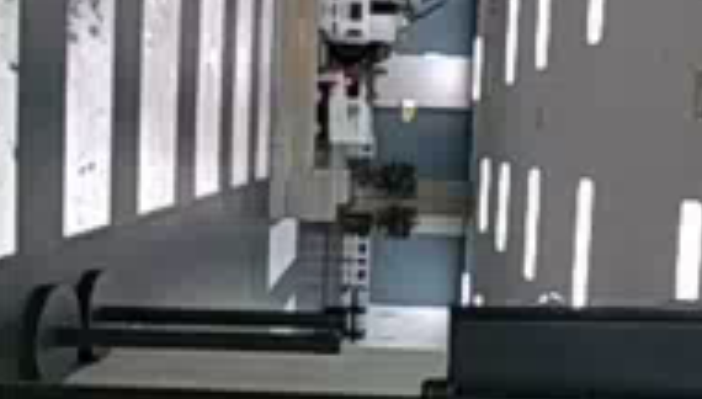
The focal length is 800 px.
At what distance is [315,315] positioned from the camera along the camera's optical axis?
269.2 cm

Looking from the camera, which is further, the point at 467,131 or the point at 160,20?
the point at 467,131

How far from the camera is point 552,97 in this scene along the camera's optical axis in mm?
7784

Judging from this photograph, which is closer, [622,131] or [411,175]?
[622,131]

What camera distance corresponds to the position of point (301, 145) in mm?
6621

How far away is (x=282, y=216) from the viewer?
659.9cm

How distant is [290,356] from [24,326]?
790mm

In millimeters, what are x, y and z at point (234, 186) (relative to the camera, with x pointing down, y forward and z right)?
(-79, 4927, -696)

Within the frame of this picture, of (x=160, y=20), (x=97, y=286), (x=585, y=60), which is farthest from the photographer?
(x=585, y=60)

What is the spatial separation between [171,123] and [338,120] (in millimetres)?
5030

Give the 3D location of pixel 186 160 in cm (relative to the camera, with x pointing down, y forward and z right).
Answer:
(-18.3, 383.4, -76.7)

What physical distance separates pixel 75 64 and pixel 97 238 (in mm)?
605

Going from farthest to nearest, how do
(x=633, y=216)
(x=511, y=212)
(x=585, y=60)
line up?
(x=511, y=212), (x=585, y=60), (x=633, y=216)

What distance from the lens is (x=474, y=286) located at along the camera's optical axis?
997.0 centimetres

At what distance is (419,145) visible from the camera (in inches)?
396.50

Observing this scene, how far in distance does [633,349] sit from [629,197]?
382.3 cm

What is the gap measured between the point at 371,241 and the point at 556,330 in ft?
28.214

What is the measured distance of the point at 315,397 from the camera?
164.1cm

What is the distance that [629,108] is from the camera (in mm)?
5350

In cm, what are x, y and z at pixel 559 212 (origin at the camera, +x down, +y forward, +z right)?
(12.0, 726.4, 193.0)

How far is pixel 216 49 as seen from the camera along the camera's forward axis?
4.364m

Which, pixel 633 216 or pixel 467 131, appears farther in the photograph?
pixel 467 131

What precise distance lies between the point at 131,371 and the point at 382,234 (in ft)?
25.813
